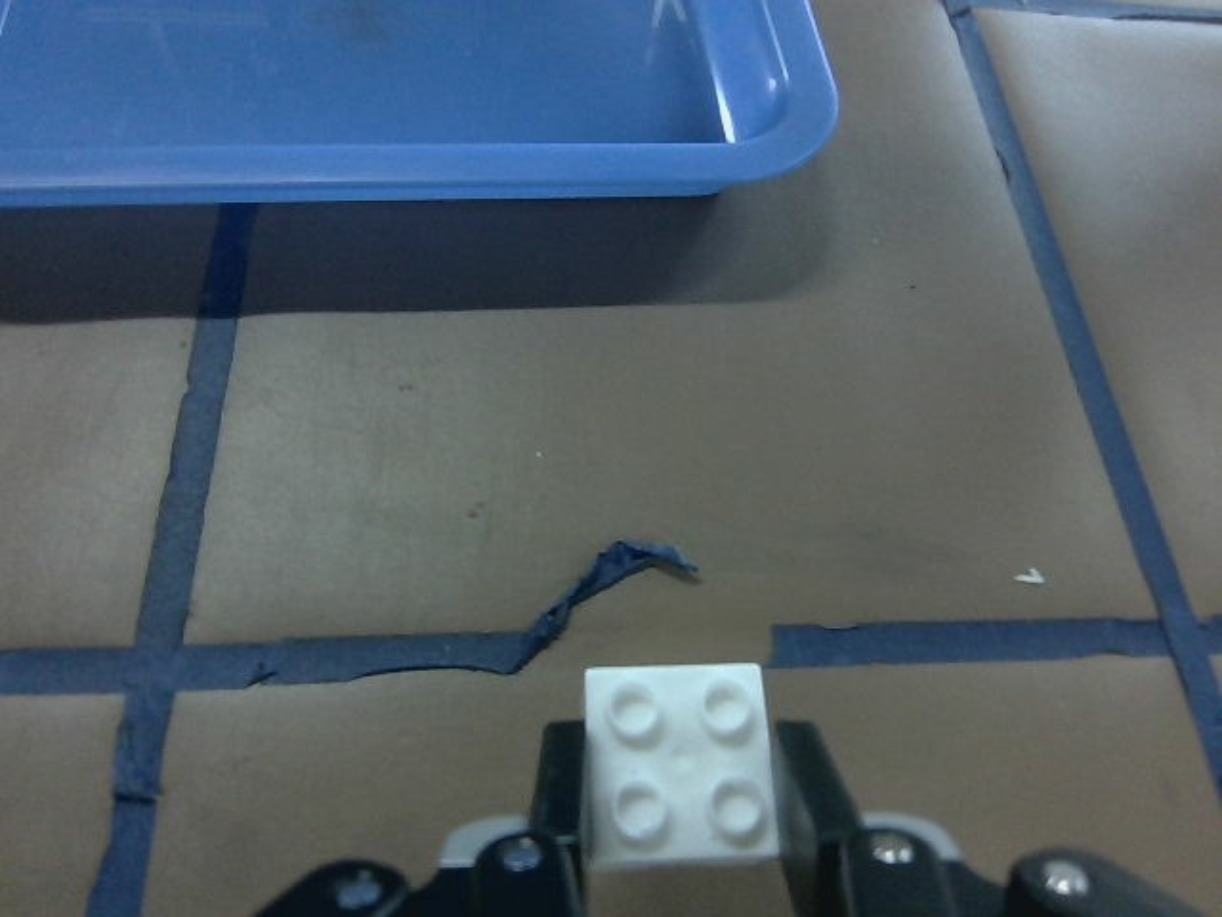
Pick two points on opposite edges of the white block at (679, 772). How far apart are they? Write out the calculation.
True size ≈ 3.2 cm
Edges: (676, 667), (683, 862)
Size in the image = √((683 - 676)² + (862 - 667)²) = 195 px
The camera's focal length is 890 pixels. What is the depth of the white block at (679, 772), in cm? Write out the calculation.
Depth = focal length × true size / size in the image = 890 × 3.2 / 195 = 14.6 cm
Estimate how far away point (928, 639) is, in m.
0.211
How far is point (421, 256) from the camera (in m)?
0.247
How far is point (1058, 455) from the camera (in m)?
0.239
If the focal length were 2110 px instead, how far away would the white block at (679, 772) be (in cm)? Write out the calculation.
Depth = focal length × true size / size in the image = 2110 × 3.2 / 195 = 34.6 cm
